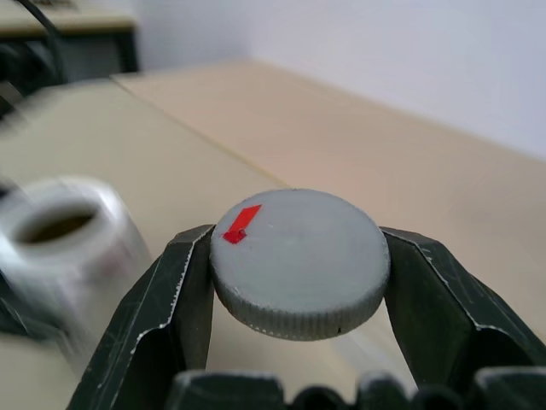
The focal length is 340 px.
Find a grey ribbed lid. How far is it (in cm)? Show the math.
Location: (300, 260)
Opposite edges: (212, 264), (389, 264)
Apparent size = 389 − 212 = 177 px
Real size ≈ 4.4 cm
Depth = focal length × real size ÷ apparent size = 340 × 4.4 ÷ 177 = 8.5 cm
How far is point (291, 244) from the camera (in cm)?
8.9
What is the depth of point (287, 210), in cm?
10.0
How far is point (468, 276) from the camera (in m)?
0.07
